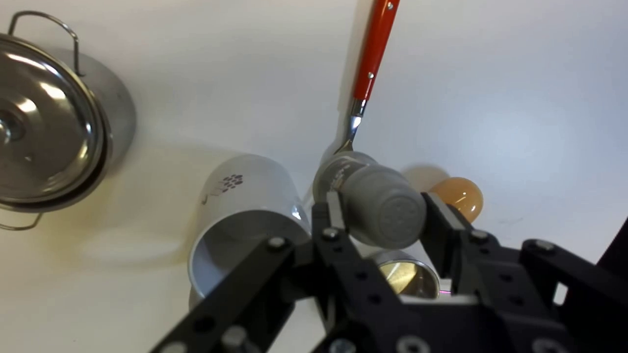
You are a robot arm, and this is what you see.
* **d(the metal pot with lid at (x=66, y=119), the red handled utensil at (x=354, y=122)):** 19.6 centimetres
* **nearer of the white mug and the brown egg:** the white mug
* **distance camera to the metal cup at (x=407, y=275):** 35.2 centimetres
